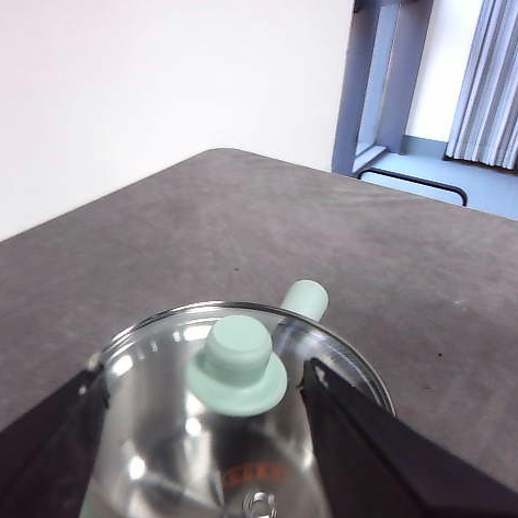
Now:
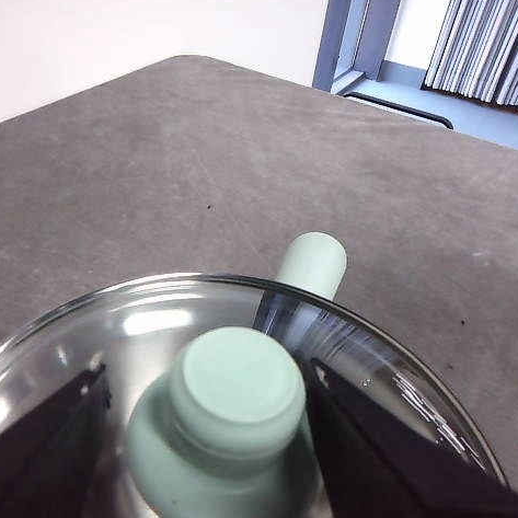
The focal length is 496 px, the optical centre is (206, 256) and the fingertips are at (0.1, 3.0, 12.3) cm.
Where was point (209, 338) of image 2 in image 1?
[226, 319]
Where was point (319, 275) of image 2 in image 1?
[307, 309]
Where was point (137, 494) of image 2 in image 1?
[192, 397]
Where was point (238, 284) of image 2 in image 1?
[250, 308]
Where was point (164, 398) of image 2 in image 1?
[204, 355]
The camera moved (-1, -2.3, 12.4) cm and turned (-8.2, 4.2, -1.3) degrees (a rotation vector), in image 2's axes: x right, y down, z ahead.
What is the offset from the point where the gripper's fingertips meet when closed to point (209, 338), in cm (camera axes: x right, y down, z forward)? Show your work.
Match in image 1: (226, 319)
Lens distortion: small
With the camera's turn undone = (226, 319) rotated by (8.2, -4.2, 1.3) degrees = (189, 248)
Parallax in y = 248 - 338 = -90 px
Pixels from centre = 248 - 256 = -8 px
Depth = (focal length * move down - pixels from centre * move ahead) / parallax = (496 * (-2.3) - (-8) * 12.4) / (-90) = (-1140.8 - (-99.2)) / (-90) = -1041.6 / (-90) = 11.6 cm
Right of the camera = (x - centre x) * depth / focal length = (209 - 206) * 11.6 / 496 = 0.1 cm
Down from the camera = (y - centre y) * depth / focal length = (338 - 256) * 11.6 / 496 = 1.9 cm
From the fingertips = (right, down, depth) - fingertips = (0.1, 1.9, 11.6) - (0.1, 3.0, 12.3) = (0.0, -1.1, -0.7) cm
Between the fingers? maybe
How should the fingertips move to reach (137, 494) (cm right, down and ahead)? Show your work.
Match in image 1: (192, 397)
Lens distortion: small
With the camera's turn undone = (192, 397) rotated by (8.2, -4.2, 1.3) degrees = (154, 323)
Parallax in y = 323 - 494 = -171 px
Pixels from centre = 323 - 256 = 67 px
Depth = (focal length * move down - pixels from centre * move ahead) / parallax = (496 * (-2.3) - 67 * 12.4) / (-171) = (-1140.8 - 830.8) / (-171) = -1971.6 / (-171) = 11.5 cm
Right of the camera = (x - centre x) * depth / focal length = (137 - 206) * 11.5 / 496 = -1.6 cm
Down from the camera = (y - centre y) * depth / focal length = (494 - 256) * 11.5 / 496 = 5.5 cm
From the fingertips = (right, down, depth) - fingertips = (-1.6, 5.5, 11.5) - (0.1, 3.0, 12.3) = (-1.7, 2.5, -0.8) cm
Between the fingers? no
